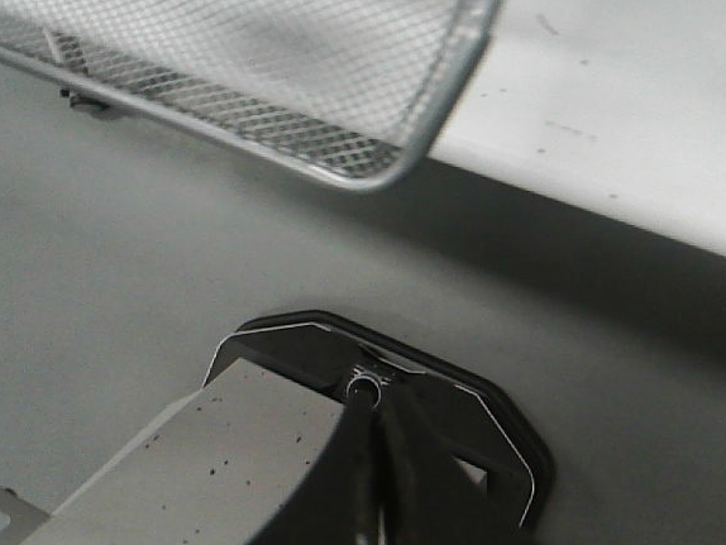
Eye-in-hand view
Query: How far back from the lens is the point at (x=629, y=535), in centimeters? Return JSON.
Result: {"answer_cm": 92.7}
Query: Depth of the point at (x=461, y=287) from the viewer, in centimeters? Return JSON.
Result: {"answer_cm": 101.1}
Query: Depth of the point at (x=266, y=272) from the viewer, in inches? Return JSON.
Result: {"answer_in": 44.9}
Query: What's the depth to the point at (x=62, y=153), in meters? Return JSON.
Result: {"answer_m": 1.283}
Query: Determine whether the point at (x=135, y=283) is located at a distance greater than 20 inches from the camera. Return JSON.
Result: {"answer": true}
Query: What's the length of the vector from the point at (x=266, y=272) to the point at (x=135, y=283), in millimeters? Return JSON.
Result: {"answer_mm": 284}
